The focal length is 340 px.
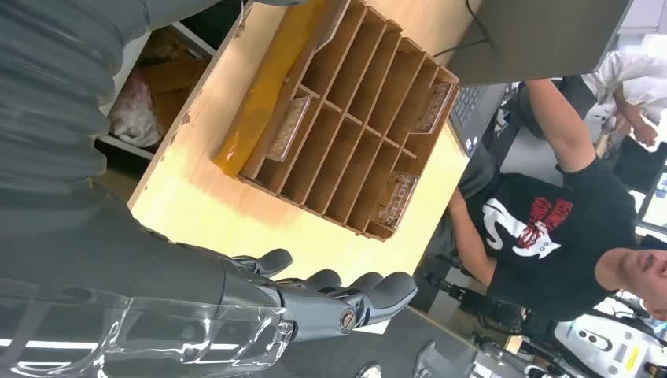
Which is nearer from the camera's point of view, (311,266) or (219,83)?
(219,83)

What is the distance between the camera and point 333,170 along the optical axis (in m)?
0.34

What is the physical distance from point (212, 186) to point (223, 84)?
0.338ft

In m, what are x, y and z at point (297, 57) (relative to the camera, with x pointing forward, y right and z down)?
(0.316, -0.032, -0.127)

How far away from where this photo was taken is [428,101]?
35.5cm

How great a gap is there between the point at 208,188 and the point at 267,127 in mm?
96

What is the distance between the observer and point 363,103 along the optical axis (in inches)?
13.49

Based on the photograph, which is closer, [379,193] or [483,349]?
[379,193]

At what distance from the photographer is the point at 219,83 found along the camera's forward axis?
327 mm

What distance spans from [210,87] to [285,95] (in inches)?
3.02

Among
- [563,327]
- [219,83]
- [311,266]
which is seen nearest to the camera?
[219,83]

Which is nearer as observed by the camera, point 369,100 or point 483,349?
point 369,100

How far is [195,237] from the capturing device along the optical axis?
35.3cm

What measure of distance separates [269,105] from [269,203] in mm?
135

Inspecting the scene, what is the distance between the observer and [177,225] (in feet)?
1.10

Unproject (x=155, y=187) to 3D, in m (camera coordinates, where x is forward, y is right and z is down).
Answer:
(0.311, -0.164, -0.005)

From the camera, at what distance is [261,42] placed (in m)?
0.34

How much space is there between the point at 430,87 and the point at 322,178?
0.488ft

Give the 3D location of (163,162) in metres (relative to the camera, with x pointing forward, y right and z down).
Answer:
(0.310, -0.156, -0.028)

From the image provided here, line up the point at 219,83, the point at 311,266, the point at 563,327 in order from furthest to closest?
the point at 563,327, the point at 311,266, the point at 219,83

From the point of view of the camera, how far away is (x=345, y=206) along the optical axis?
0.35 meters

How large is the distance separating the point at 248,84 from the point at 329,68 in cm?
8.9

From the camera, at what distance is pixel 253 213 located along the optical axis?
1.312ft
